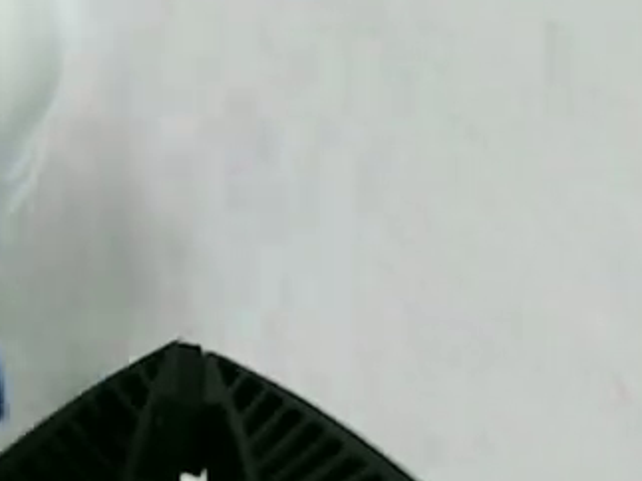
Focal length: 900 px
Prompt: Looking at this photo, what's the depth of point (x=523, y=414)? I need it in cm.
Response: Approximately 15.5 centimetres

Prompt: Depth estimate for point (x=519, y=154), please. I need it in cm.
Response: Approximately 14.8 centimetres

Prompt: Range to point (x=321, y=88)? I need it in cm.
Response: Approximately 14.3 centimetres

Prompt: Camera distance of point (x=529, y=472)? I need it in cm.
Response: Approximately 15.7 centimetres

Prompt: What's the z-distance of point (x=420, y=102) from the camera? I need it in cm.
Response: Approximately 14.5 centimetres

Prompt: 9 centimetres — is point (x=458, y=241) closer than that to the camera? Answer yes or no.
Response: No

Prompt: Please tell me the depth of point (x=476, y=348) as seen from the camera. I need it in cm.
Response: Approximately 15.2 centimetres

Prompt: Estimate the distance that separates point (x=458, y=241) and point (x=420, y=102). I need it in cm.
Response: Approximately 2.3 centimetres

